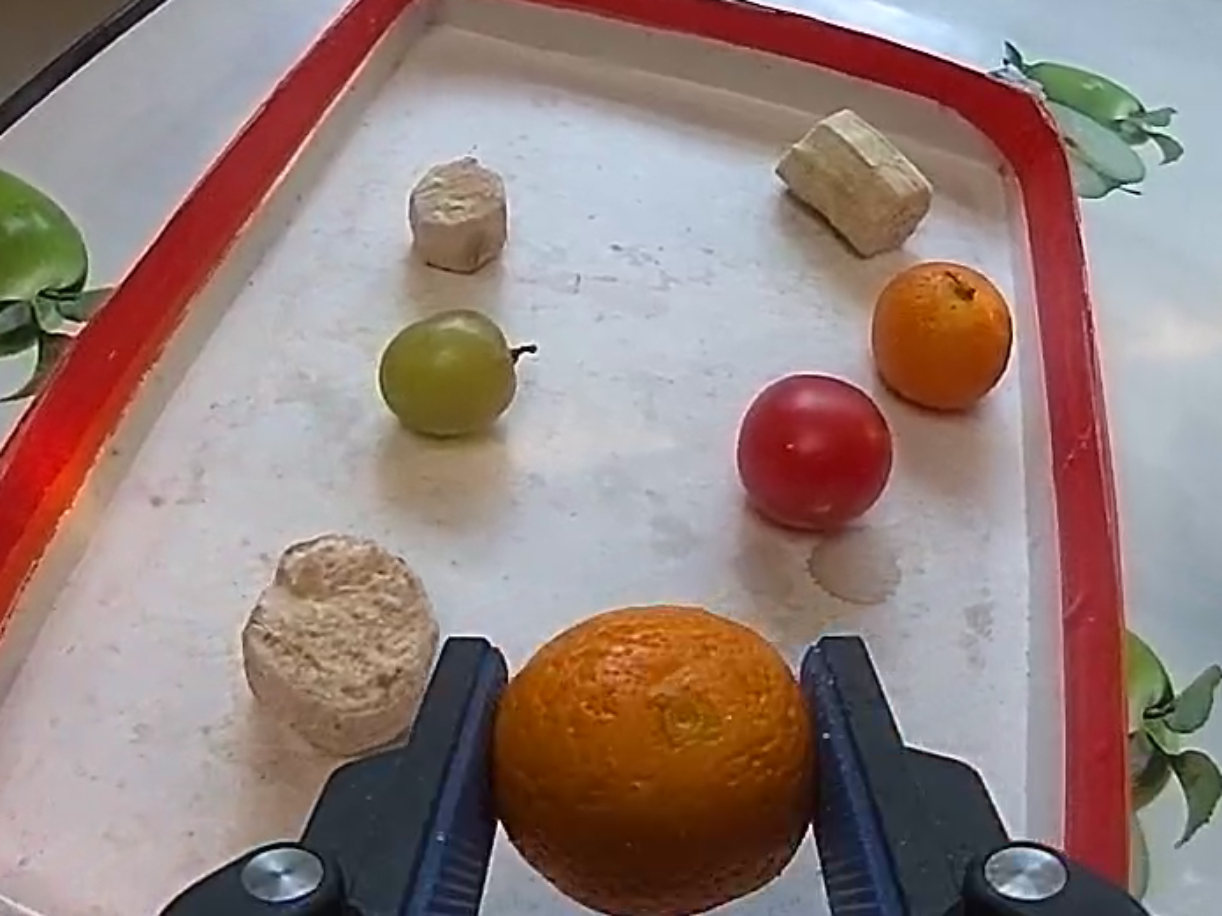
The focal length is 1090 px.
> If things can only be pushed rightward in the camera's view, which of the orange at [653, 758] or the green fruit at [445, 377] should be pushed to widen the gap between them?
the orange
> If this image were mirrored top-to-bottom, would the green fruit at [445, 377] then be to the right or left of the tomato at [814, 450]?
left
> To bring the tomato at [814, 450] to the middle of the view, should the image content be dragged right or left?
left
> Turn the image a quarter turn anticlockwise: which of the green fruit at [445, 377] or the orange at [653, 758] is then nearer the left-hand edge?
the green fruit
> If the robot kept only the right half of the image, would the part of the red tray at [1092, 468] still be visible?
yes
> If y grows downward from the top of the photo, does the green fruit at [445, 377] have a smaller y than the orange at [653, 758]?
yes
